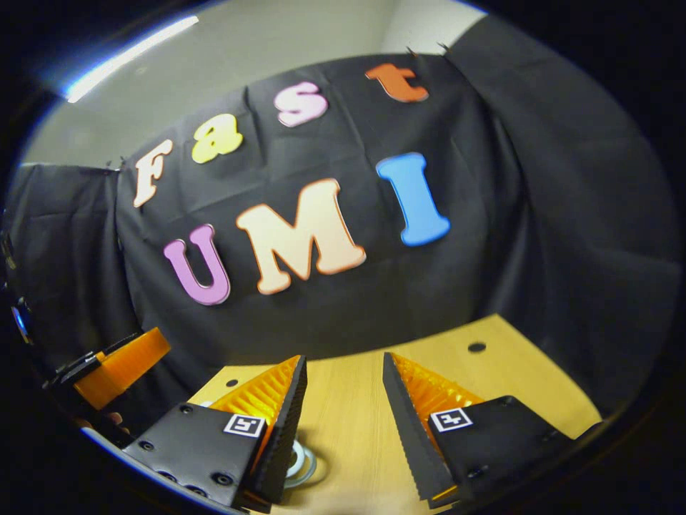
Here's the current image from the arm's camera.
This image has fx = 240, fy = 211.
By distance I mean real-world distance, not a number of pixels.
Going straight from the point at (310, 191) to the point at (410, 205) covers 0.338 metres.
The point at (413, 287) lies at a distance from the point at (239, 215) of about 0.694 metres.
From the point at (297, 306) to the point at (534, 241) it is 0.945 metres.
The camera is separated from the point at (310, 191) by 0.746 metres.
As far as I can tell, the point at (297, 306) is 0.803 metres from the camera.
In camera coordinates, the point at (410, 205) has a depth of 0.707 metres.
